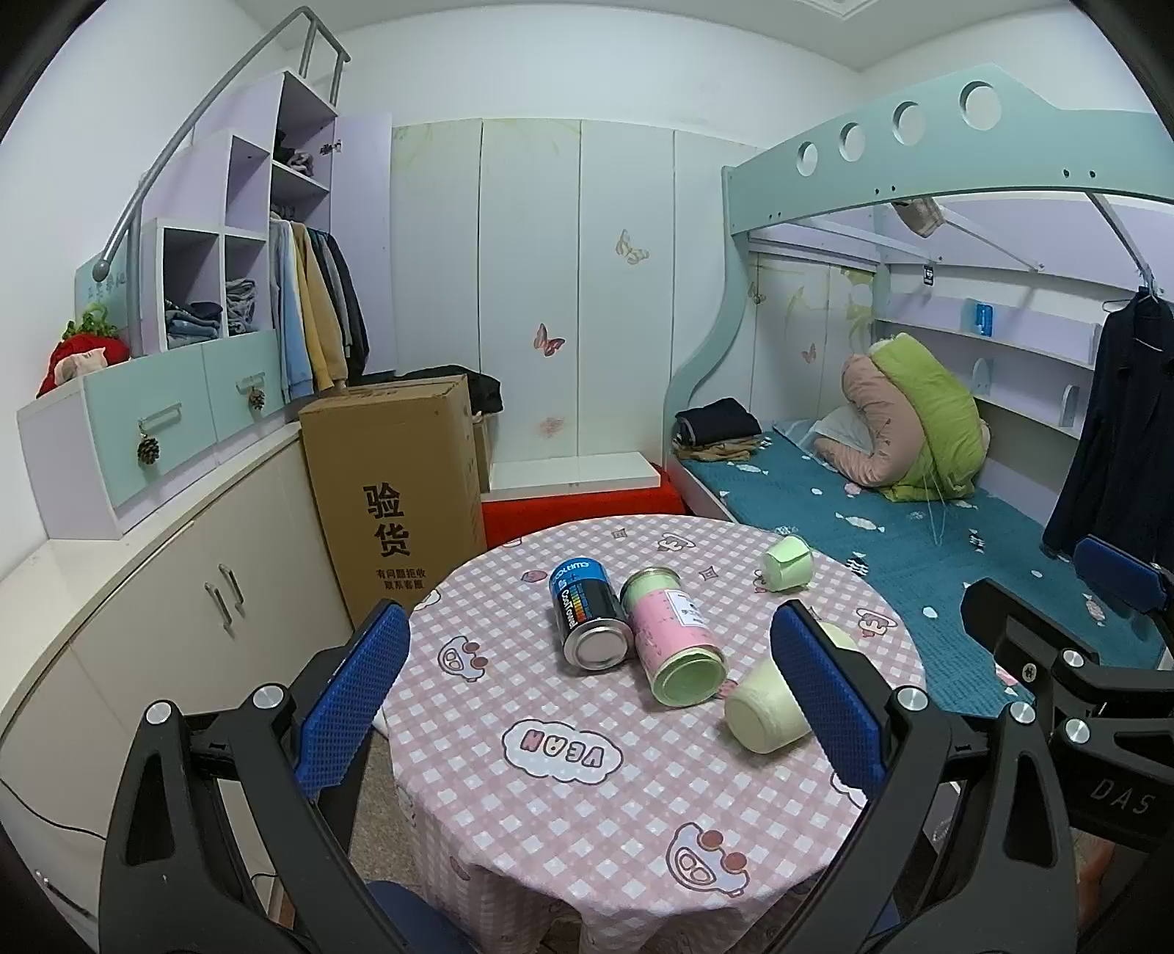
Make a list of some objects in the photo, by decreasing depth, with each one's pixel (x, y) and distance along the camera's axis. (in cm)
- folded dark clothes: [726, 419], 174.1 cm
- folded dark clothes: [484, 390], 161.9 cm
- brown cardboard box: [481, 423], 158.9 cm
- pink pillow: [896, 430], 133.0 cm
- green pillow: [952, 453], 121.3 cm
- brown cardboard box: [392, 467], 111.6 cm
- folded dark clothes: [243, 312], 94.4 cm
- small green cup: [787, 564], 48.0 cm
- blue can: [596, 633], 38.2 cm
- pink green cylindrical container: [682, 662], 33.7 cm
- pale green cup: [762, 712], 27.7 cm

